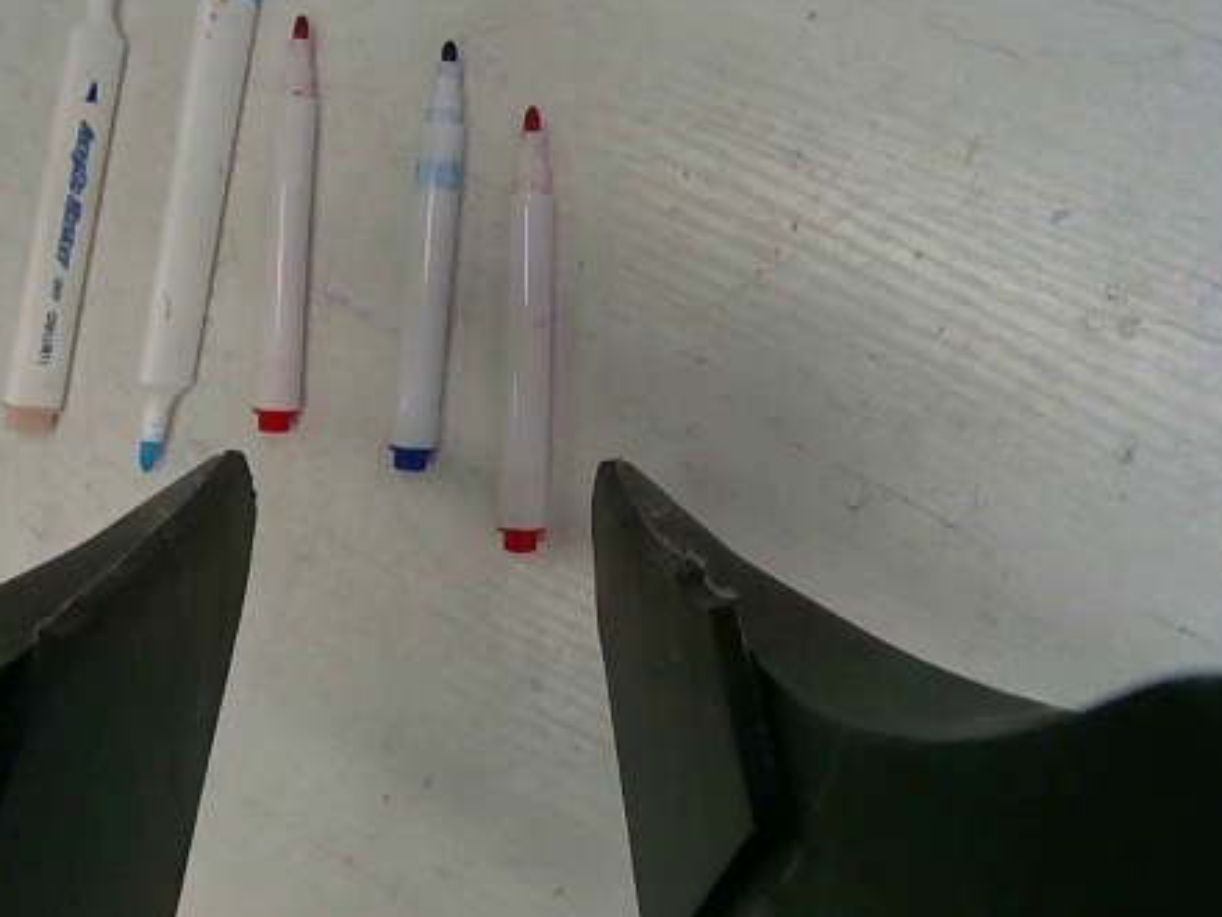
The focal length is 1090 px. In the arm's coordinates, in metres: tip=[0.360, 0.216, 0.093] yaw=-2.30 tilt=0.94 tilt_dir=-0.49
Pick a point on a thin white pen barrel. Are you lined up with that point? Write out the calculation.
Thin white pen barrel: pixel (293, 143)
Going straight down, the gripper lands at: (546, 453)
Offset right in the picture ≈ -0.054 m
Offset up in the picture ≈ 0.065 m
Picture right, in the arm's axes = (cos(yaw), sin(yaw)) = (cos(-2.30), sin(-2.30)) = (-0.666, -0.746)
Picture up, in the arm's axes = (-sin(yaw), cos(yaw)) = (0.746, -0.666)
Move = offset right × picture right + offset up × picture up = -0.054 × (-0.666, -0.746) + 0.065 × (0.746, -0.666) = (0.084, -0.003) m
New position = tip + move = (0.360, 0.216) + (0.084, -0.003) = (0.444, 0.213) m
Distance to move = √(0.084² + (-0.003)²) = 0.084 m
Lined up (within 0.02 m)? 0.084 ≥ 0.02, so no
